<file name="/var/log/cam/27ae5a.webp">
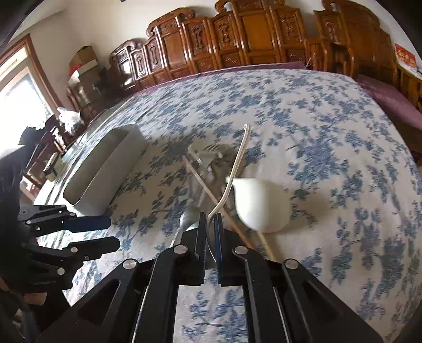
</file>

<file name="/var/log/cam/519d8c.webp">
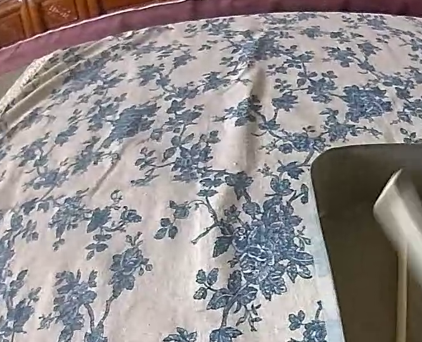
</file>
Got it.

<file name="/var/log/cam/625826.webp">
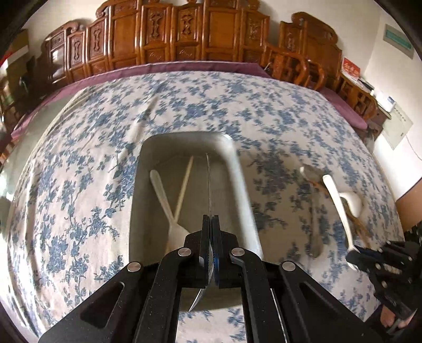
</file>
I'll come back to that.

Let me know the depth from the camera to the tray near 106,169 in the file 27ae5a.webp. roughly 9.2 inches
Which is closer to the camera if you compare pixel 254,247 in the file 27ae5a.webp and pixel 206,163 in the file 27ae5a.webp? pixel 254,247 in the file 27ae5a.webp
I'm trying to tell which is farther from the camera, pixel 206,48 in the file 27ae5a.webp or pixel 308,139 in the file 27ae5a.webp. pixel 206,48 in the file 27ae5a.webp
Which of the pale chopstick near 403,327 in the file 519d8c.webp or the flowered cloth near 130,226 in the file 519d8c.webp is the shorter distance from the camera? the pale chopstick
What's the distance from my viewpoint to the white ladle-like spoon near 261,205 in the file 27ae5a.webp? roughly 5.6 inches
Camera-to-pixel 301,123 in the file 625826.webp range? roughly 14.2 inches
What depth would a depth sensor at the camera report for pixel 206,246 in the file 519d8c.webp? roughly 9.9 inches
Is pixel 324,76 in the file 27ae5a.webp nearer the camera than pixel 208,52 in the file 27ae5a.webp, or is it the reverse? pixel 324,76 in the file 27ae5a.webp
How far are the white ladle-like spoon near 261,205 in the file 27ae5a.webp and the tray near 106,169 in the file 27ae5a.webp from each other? roughly 9.6 inches
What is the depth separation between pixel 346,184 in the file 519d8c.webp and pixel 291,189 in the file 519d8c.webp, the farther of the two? roughly 1.7 inches
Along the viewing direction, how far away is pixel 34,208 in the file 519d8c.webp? roughly 12.6 inches
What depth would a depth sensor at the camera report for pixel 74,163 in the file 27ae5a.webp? roughly 18.0 inches
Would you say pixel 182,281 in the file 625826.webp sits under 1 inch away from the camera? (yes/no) no
